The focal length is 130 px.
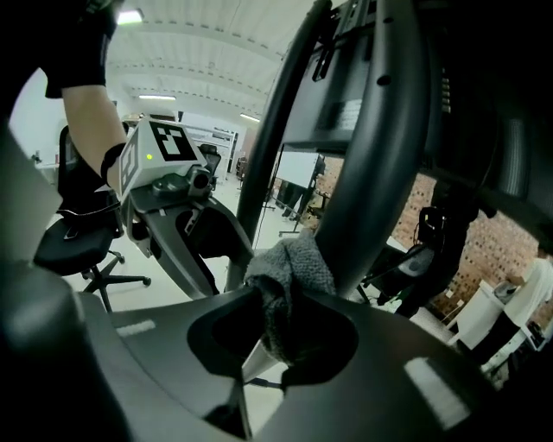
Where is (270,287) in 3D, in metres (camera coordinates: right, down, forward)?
(-0.005, 0.051, 0.094)

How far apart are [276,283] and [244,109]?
5312 mm

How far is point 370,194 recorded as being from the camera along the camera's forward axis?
68mm

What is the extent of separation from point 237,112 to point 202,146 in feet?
9.550

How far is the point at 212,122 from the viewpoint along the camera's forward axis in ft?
12.424

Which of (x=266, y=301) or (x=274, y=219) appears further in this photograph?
(x=274, y=219)

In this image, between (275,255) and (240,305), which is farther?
(275,255)

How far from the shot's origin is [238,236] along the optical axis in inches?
6.29

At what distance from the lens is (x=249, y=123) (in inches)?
161.45

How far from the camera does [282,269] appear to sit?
0.097 meters

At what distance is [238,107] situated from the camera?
136.45 inches

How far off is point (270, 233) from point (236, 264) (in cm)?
201.5

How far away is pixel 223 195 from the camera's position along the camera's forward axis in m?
3.375

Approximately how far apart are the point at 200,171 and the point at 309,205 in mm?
2732

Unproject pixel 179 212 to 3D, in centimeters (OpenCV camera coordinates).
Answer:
(-10.3, -0.9, 11.9)

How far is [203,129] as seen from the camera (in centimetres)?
369.0

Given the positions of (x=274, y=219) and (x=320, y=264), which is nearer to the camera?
(x=320, y=264)
